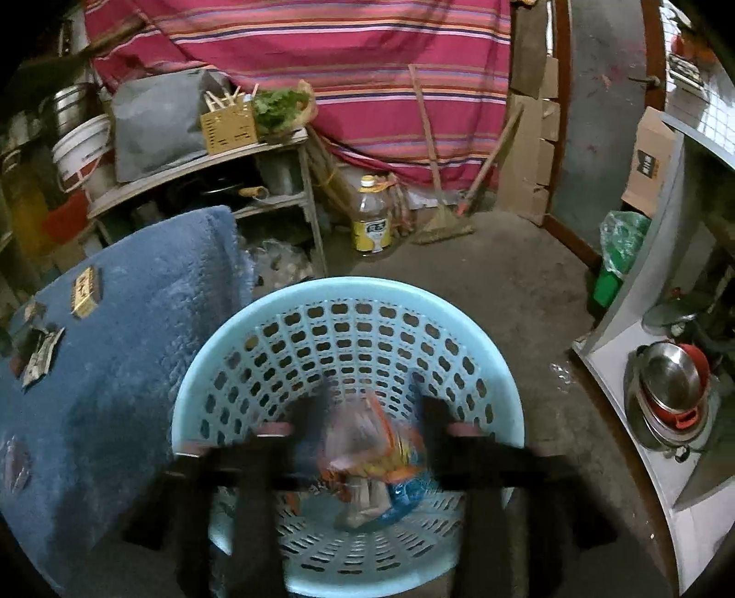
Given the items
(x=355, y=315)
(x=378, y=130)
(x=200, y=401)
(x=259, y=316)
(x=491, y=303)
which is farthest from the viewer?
(x=378, y=130)

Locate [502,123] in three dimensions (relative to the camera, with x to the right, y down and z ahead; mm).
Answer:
(667, -883, 1088)

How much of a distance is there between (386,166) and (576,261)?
1004mm

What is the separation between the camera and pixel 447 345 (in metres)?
0.239

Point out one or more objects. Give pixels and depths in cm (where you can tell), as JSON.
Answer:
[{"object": "basket", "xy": [239, 340], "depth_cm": 22.6}, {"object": "blurred plastic wrapper", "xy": [353, 436]}]

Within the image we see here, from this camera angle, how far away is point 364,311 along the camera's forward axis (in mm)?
271

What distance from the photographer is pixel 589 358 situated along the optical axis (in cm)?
57.2

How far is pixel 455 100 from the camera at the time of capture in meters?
0.990

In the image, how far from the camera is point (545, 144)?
104.2 centimetres

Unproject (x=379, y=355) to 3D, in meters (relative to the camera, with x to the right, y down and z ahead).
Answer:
(0.012, 0.058, 0.305)

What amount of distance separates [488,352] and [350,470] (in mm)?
201

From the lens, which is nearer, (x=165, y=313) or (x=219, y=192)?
(x=165, y=313)

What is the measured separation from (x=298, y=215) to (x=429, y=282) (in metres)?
0.547

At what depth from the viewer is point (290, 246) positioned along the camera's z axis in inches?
39.11

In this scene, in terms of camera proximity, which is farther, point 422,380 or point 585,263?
point 585,263

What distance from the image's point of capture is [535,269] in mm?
1058

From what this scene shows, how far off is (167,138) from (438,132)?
1083 millimetres

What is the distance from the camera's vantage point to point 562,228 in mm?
1155
